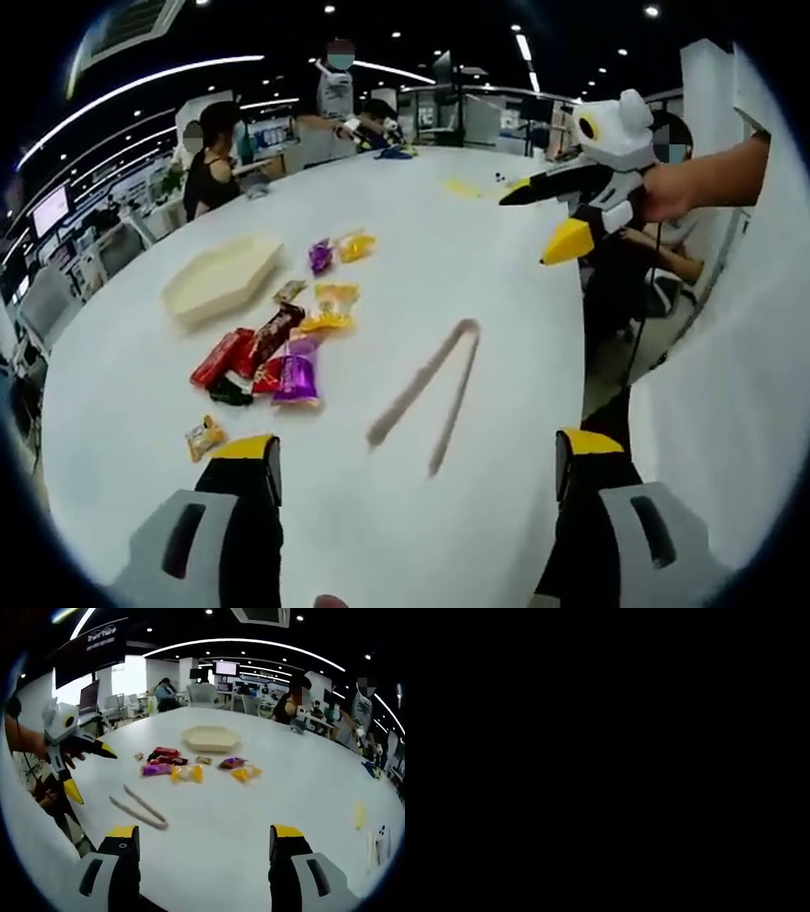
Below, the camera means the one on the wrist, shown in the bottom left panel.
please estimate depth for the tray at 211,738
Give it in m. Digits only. 0.498
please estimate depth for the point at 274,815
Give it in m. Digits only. 0.219
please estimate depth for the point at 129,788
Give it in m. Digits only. 0.263
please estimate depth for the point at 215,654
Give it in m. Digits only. 4.355
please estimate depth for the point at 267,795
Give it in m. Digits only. 0.266
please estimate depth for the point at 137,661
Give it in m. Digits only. 3.602
